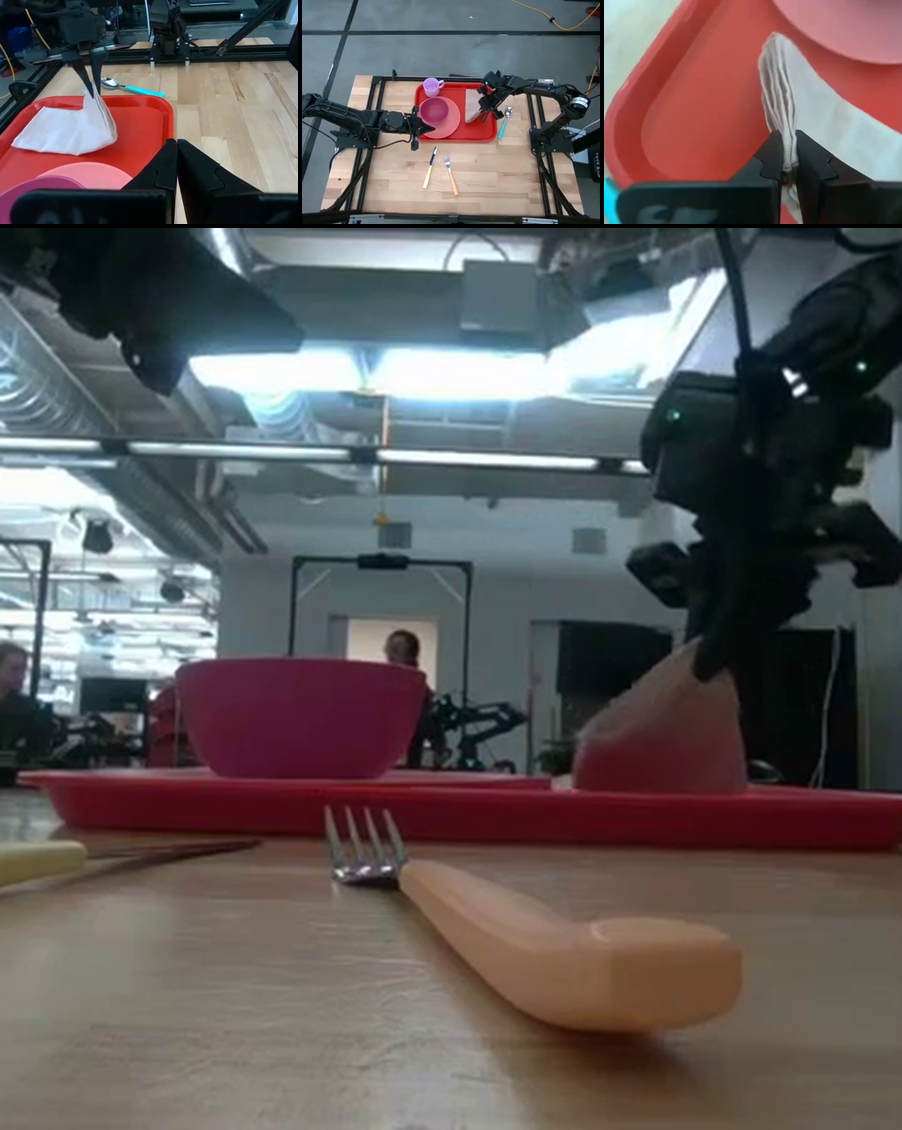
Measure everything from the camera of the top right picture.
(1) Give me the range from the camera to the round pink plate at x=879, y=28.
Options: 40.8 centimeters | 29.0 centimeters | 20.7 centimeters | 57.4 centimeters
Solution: 20.7 centimeters
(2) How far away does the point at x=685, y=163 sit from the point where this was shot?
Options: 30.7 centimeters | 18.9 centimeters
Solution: 18.9 centimeters
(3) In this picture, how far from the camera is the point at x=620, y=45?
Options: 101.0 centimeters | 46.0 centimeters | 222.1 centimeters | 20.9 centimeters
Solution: 20.9 centimeters
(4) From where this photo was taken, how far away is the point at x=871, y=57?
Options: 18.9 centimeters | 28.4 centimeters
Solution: 18.9 centimeters
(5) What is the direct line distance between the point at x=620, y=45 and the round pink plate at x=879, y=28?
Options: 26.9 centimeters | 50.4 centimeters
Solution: 26.9 centimeters
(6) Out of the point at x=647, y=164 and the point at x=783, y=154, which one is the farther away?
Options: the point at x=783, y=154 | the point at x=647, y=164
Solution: the point at x=647, y=164
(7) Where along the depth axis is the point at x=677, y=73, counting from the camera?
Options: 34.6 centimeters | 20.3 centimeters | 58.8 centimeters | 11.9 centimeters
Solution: 20.3 centimeters
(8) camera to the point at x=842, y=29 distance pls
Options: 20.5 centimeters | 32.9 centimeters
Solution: 20.5 centimeters
